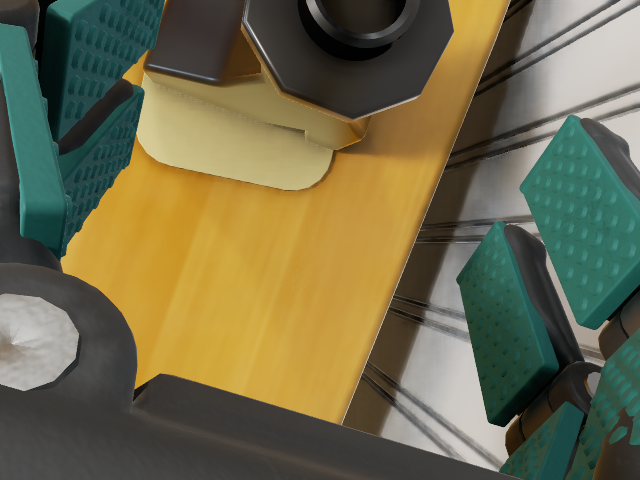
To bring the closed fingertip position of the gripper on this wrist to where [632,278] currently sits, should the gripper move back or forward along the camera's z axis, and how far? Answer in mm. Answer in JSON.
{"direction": "back", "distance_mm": 31}

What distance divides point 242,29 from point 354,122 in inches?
2.76

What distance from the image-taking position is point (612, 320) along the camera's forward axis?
0.10 m

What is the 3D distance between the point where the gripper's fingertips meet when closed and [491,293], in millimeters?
46

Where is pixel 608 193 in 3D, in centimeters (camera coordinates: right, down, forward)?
(5.1, -0.8, 10.6)

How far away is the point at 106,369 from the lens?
4.0cm

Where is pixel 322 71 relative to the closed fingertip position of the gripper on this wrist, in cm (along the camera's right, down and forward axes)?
(-0.3, -3.4, 5.3)

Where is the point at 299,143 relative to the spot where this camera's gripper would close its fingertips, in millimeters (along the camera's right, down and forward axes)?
(-13, -30, 166)

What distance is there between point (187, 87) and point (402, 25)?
0.13 m

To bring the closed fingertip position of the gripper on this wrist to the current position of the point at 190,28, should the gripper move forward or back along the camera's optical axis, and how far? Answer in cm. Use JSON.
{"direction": "forward", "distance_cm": 12.9}

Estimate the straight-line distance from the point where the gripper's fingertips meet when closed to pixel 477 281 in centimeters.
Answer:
4.7

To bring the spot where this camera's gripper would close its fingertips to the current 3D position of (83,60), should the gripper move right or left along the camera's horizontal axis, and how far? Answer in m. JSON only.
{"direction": "left", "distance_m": 0.037}

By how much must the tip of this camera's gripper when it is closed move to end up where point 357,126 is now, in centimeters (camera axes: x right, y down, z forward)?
(1.2, -2.9, 11.7)

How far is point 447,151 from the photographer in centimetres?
31.2

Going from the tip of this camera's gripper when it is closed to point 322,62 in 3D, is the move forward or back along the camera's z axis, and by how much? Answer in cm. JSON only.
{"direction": "forward", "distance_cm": 5.3}

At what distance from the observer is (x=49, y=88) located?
3.32 inches

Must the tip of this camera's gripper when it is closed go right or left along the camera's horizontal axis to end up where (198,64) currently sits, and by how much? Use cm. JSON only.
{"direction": "left", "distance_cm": 5.4}

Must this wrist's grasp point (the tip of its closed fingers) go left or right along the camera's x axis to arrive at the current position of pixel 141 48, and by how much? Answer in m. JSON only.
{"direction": "left", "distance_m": 0.038}

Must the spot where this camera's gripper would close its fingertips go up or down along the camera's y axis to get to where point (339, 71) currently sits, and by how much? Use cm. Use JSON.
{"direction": "up", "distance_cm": 3.4}
